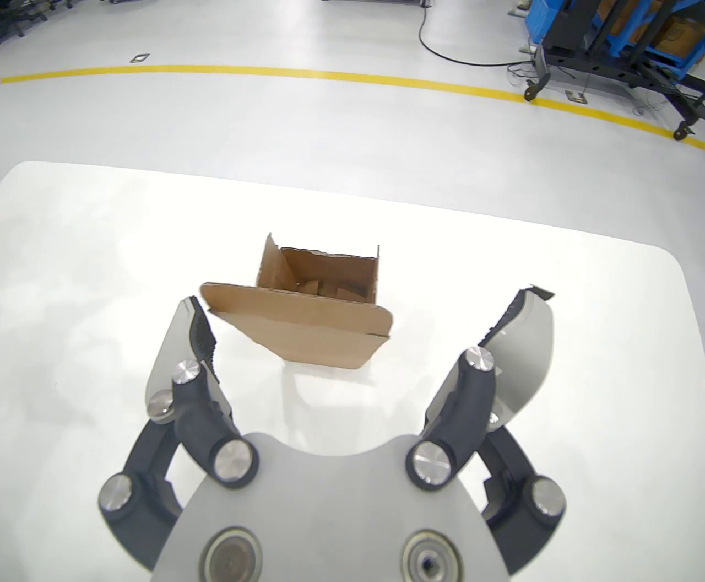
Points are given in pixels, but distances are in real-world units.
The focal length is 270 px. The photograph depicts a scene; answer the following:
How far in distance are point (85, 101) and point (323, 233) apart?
225.0 centimetres

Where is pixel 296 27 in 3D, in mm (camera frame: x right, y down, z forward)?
(-349, -1853, 1811)

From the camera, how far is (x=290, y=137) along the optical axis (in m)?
1.289

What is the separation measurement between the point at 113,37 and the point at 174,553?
3.263 m

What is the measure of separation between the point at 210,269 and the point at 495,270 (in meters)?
0.326

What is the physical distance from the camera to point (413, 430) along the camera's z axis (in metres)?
0.231

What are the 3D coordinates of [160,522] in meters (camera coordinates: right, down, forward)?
(-0.042, 0.056, 0.055)

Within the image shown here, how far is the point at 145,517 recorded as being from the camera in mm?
55

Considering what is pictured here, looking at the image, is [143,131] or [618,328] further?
[143,131]

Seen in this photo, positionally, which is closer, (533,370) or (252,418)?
(533,370)

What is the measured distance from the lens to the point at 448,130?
1.305m

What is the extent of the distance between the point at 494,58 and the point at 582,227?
1418mm

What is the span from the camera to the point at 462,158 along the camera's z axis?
1.214m

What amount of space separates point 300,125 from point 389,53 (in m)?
0.930

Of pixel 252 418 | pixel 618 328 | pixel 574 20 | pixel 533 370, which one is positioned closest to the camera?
pixel 533 370

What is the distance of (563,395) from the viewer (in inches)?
9.34

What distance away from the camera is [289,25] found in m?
1.830

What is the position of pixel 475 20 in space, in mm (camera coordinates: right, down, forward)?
(1068, -2099, 1922)

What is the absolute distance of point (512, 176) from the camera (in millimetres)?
1164

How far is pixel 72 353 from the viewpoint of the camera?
0.846 ft

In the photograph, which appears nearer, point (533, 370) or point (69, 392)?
point (533, 370)

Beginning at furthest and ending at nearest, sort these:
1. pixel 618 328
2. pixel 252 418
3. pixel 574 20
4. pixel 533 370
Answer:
1. pixel 574 20
2. pixel 618 328
3. pixel 252 418
4. pixel 533 370

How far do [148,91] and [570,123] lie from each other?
247.3cm
